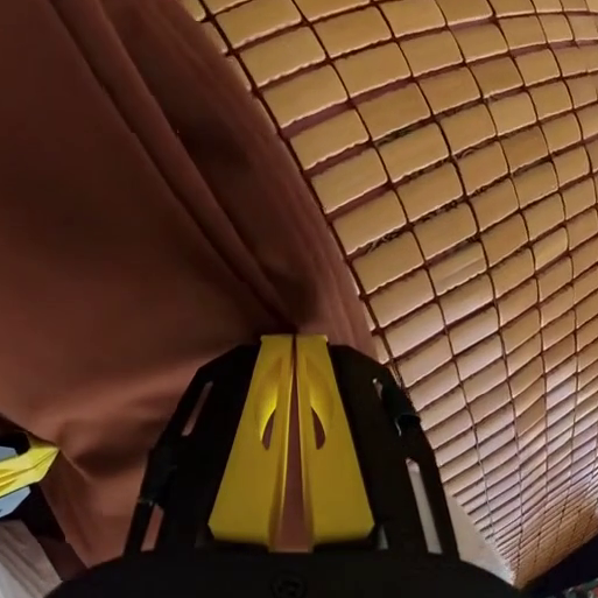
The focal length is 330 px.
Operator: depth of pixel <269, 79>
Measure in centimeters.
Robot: 14.6 cm
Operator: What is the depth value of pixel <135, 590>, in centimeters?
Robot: 3.6 cm
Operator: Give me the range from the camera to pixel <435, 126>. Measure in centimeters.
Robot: 16.4 cm
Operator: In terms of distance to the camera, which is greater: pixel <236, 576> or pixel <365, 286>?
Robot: pixel <365, 286>
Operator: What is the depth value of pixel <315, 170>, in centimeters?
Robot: 16.5 cm
